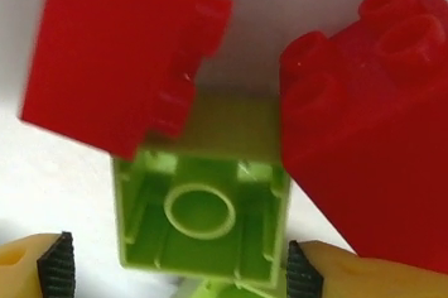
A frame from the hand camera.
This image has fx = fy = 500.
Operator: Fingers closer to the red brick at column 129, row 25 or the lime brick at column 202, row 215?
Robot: The lime brick.
